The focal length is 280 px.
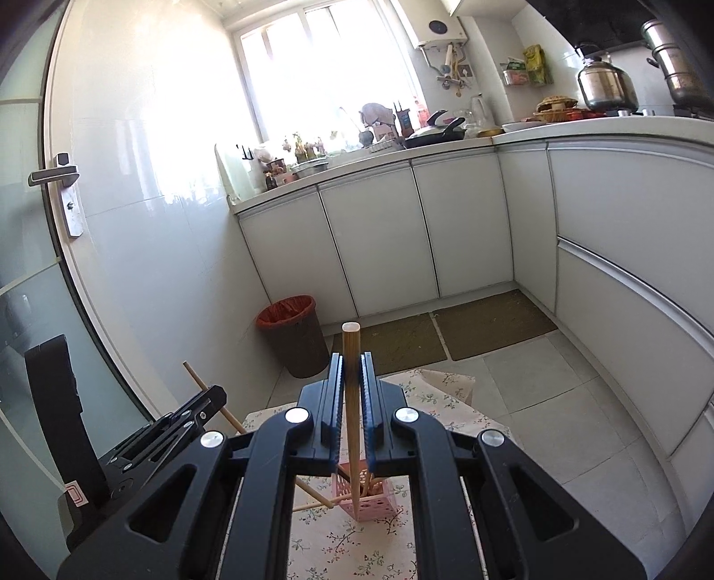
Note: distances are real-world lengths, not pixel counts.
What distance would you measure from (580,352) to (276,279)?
1.34 meters

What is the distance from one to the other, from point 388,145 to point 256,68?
3.771 feet

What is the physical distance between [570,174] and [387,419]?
86.4 centimetres

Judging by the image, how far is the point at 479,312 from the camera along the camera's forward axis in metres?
1.20

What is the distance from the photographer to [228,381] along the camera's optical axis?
0.85 m

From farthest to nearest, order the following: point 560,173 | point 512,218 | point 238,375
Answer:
point 512,218 → point 238,375 → point 560,173

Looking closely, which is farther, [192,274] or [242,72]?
[242,72]

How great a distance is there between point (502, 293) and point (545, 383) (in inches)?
25.34

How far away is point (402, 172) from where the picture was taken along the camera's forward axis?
1035 millimetres

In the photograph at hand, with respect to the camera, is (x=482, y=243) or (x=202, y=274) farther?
(x=482, y=243)

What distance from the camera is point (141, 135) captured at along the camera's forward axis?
56.4 cm

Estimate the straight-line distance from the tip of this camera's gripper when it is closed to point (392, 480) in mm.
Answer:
392

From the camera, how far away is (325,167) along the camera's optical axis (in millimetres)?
1442

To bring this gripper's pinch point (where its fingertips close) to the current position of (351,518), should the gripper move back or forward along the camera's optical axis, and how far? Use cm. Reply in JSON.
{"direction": "forward", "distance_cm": 21.0}

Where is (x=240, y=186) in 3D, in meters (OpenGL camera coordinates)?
(-0.541, 0.524, -1.183)

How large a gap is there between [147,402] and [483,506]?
22.74 inches

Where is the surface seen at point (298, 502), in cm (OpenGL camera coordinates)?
(-9.8, -37.6, -38.6)

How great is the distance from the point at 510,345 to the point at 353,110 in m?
1.60

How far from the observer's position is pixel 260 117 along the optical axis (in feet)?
4.95

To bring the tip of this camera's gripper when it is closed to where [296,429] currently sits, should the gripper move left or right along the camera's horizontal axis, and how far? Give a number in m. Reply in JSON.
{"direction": "left", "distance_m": 0.017}

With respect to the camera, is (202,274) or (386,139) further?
(386,139)

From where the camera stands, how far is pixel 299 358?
1120 millimetres

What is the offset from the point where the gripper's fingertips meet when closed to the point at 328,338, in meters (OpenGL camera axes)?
(-0.125, -0.189, -1.265)

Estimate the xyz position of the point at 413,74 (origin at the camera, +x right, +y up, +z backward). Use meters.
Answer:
(0.381, 1.362, -1.266)

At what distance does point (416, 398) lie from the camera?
1.796ft

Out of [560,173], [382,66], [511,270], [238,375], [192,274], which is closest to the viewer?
[560,173]

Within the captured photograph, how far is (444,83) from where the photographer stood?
124.3 cm
